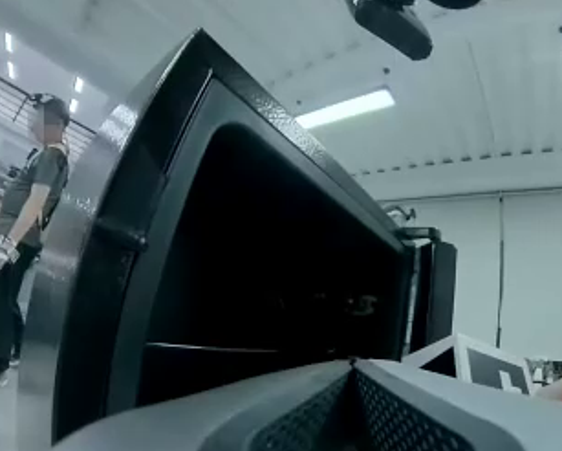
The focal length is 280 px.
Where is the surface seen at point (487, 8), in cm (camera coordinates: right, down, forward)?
(120.8, -140.9, 113.9)

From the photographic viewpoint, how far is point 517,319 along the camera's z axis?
7.247 ft

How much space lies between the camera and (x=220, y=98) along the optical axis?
0.470 feet

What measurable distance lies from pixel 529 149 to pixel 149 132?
350.9cm

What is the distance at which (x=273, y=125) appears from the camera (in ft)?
0.569

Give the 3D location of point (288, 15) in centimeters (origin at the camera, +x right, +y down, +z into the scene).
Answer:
(-2.4, -156.8, 181.1)

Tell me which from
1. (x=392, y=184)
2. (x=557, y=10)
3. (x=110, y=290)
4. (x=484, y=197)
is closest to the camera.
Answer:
(x=110, y=290)

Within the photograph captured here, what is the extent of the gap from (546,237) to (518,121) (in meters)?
1.371

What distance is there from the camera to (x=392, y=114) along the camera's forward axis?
2.491 meters

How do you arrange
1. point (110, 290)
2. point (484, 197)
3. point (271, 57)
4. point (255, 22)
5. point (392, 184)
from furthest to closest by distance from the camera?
1. point (392, 184)
2. point (484, 197)
3. point (271, 57)
4. point (255, 22)
5. point (110, 290)

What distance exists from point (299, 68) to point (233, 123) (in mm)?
2555

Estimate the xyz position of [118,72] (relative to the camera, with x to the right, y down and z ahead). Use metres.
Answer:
(-1.777, -1.547, 2.640)

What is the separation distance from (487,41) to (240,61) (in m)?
2.100

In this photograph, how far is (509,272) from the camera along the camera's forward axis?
2377 mm

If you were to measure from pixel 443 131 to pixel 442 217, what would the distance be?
3.772 ft

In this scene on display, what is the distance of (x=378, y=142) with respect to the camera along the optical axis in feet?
9.887

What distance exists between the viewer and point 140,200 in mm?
114

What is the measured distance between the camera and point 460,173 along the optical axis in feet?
9.322

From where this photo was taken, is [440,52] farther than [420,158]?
No

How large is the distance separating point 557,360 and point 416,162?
9.446ft

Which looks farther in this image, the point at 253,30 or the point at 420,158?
the point at 420,158

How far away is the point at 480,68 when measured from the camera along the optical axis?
5.301 ft
